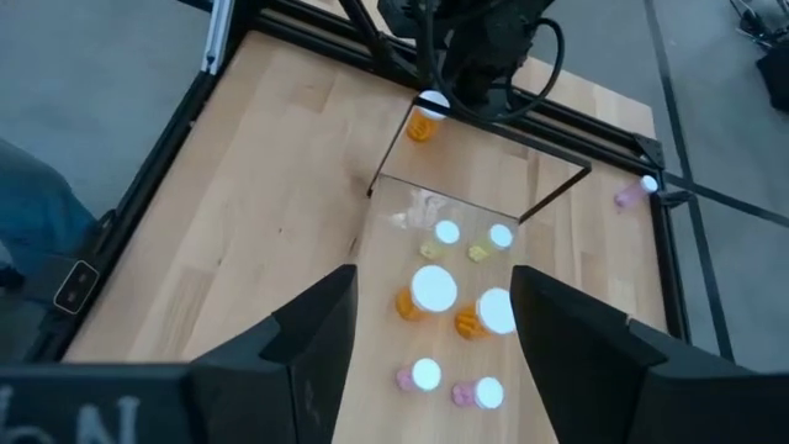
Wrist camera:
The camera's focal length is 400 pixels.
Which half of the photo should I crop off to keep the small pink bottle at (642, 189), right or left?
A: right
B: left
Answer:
B
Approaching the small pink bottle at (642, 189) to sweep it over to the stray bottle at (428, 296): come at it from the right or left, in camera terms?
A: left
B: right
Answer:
B
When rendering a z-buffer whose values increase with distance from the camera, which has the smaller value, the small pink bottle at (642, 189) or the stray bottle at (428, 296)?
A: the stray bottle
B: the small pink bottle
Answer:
A
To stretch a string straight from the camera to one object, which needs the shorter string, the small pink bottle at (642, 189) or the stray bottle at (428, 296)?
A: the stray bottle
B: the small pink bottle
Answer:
A
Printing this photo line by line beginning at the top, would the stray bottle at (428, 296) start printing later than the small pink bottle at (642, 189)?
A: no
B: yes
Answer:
B
